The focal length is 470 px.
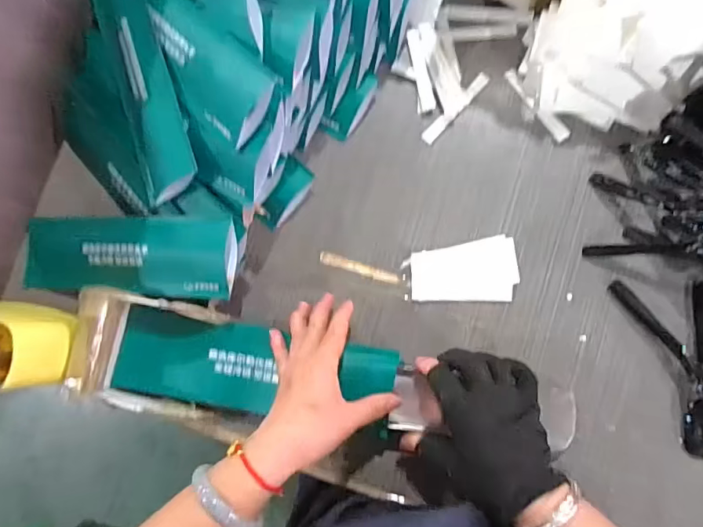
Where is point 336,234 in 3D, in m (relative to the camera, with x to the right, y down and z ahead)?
(-0.015, -0.031, 0.491)

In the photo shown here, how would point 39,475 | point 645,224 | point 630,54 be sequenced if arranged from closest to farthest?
1. point 630,54
2. point 645,224
3. point 39,475

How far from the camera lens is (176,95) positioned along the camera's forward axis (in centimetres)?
45.2

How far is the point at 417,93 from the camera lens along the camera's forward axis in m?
0.49

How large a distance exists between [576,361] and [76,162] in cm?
58.0

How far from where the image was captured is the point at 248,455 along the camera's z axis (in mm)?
364

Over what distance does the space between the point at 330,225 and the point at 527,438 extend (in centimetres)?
27.0

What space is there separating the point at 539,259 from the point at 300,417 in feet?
0.88

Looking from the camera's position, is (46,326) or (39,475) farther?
(39,475)

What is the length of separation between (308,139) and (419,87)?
12.9 centimetres

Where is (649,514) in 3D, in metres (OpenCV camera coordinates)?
(0.265, 0.222, 0.410)

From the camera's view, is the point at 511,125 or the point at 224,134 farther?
the point at 511,125

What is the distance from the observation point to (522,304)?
1.483 ft

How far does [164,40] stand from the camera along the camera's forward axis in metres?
0.46

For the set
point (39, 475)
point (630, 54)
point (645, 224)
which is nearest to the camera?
point (630, 54)

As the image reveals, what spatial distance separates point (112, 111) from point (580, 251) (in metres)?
0.49

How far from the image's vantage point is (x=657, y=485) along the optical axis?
415 millimetres

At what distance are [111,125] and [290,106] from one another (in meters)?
0.20

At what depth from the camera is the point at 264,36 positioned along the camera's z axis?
42.8cm

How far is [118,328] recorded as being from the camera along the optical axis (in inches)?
18.81

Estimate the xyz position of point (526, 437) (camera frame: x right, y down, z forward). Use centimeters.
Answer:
(14.0, 13.8, 37.1)

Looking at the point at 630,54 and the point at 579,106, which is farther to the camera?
the point at 579,106

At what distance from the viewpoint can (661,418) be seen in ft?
1.38
